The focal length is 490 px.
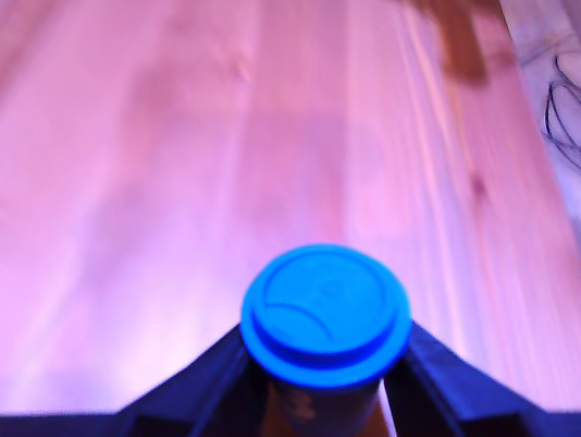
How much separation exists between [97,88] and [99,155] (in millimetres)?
38

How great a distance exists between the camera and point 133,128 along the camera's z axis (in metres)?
0.196

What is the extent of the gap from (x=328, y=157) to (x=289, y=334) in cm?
11.6

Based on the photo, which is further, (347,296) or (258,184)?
(258,184)

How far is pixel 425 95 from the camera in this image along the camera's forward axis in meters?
0.221

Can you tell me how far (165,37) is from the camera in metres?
0.231

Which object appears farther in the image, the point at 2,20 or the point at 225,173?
the point at 2,20

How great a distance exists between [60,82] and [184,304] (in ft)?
0.388

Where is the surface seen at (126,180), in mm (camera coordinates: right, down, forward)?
(-60, -14, 181)

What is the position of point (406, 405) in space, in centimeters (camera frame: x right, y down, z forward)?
(2.3, 3.7, 9.9)

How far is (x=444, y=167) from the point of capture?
0.196 m

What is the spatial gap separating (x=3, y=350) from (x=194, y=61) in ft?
0.458

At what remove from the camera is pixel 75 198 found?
174mm

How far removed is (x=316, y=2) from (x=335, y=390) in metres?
0.223

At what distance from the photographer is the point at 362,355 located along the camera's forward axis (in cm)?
8.8

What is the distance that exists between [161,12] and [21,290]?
6.03 inches

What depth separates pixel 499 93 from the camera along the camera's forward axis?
0.226 m

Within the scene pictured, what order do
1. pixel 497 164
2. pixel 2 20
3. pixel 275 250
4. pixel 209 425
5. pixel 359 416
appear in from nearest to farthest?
1. pixel 209 425
2. pixel 359 416
3. pixel 275 250
4. pixel 497 164
5. pixel 2 20

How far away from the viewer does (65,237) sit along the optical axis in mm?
165

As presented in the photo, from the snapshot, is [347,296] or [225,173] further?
[225,173]

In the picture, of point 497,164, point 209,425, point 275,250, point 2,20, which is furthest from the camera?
point 2,20

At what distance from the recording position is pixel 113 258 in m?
0.162

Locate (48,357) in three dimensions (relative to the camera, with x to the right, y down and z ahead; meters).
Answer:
(-0.068, 0.039, 0.142)
